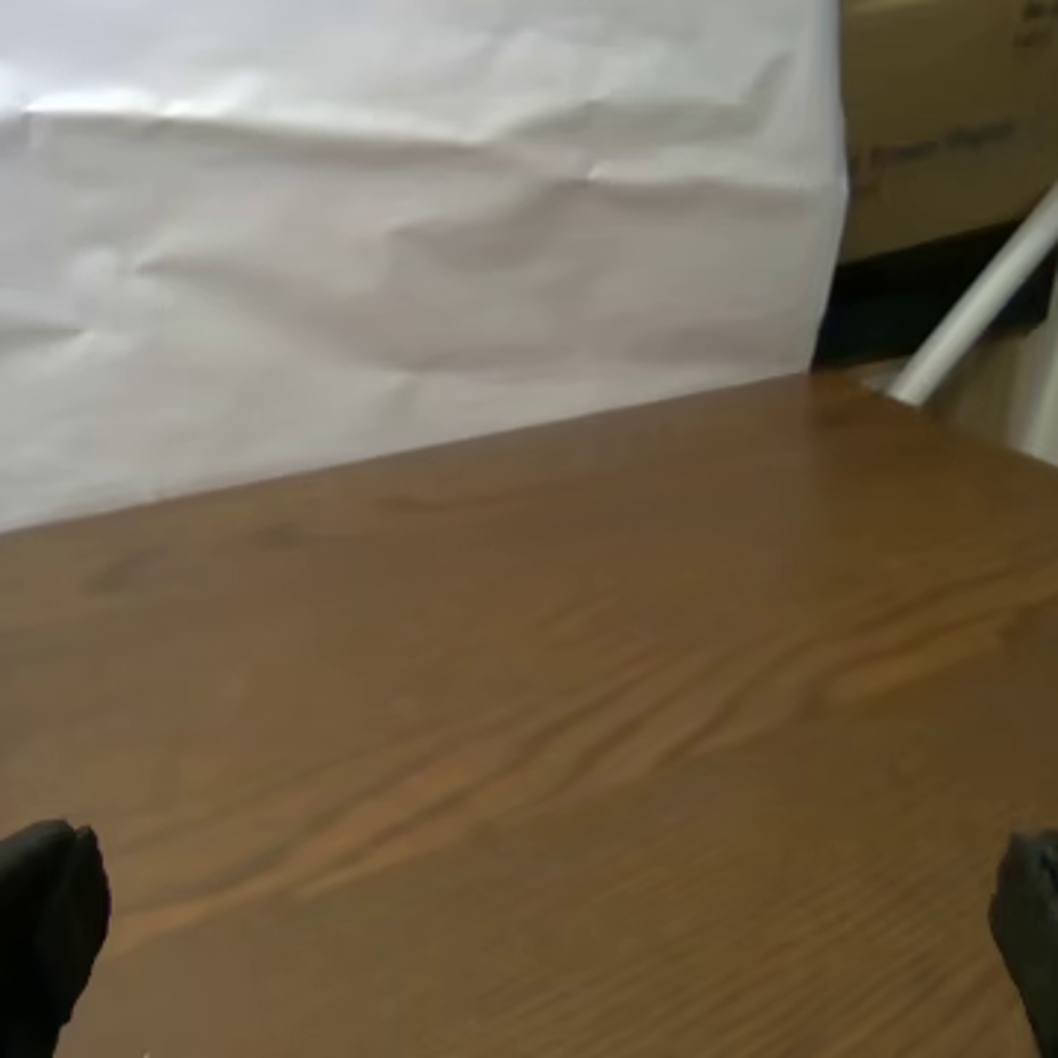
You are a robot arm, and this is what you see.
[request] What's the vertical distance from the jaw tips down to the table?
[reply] 17.8cm
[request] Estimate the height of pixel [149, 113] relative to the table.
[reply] 22.1cm
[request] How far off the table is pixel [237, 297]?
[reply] 12.2cm
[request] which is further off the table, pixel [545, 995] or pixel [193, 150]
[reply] Pixel [193, 150]
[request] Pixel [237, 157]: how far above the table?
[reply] 19.6cm
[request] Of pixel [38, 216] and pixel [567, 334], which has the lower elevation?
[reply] Pixel [567, 334]
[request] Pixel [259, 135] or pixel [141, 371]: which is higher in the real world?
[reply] Pixel [259, 135]
